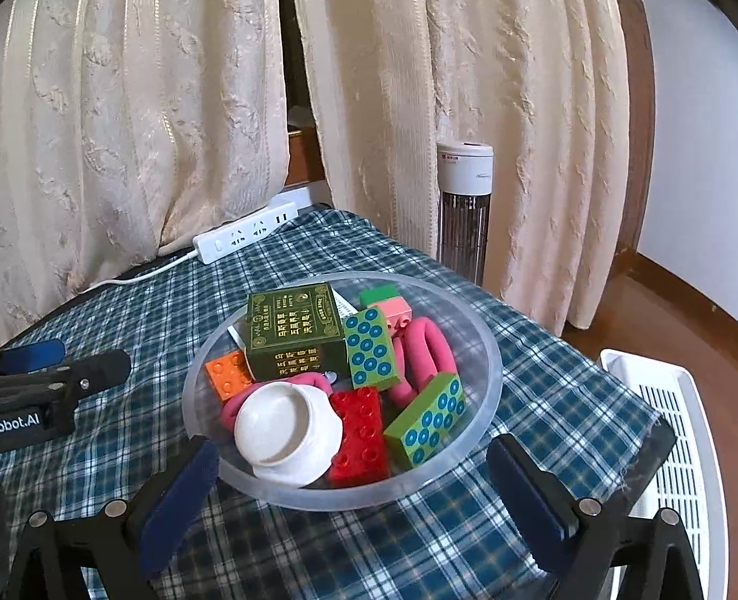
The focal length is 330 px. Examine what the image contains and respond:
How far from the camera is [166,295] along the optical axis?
0.403 m

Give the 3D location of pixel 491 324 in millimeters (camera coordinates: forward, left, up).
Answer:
(282, -111, -20)

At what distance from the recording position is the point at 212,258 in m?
0.473

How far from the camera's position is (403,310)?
0.259 meters

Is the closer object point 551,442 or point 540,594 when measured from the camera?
point 540,594

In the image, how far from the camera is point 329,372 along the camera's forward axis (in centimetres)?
22.2

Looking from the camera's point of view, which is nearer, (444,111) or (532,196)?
(444,111)

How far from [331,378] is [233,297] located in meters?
0.205

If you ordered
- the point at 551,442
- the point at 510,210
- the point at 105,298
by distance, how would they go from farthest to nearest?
the point at 510,210 > the point at 105,298 > the point at 551,442

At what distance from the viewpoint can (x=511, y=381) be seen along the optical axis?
22.4cm

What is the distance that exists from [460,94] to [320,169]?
1.340 ft

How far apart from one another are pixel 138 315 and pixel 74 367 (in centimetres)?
31.7

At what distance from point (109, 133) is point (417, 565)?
1.960 feet

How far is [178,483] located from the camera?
0.224 feet

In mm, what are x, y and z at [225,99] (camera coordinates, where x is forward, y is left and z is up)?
(371, 195, 293)

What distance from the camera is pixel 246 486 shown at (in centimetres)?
13.6

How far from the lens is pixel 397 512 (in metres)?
0.151

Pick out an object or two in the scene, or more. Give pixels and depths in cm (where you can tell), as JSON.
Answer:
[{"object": "white plastic basket", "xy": [673, 447]}, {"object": "white cup", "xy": [289, 434], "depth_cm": 16.1}, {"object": "tower heater", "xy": [465, 207], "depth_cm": 62.4}, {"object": "blue plaid cloth", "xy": [299, 565], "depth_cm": 12.6}, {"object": "red brick", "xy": [361, 434], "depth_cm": 17.0}, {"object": "orange brick", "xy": [230, 375], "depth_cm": 21.7}]
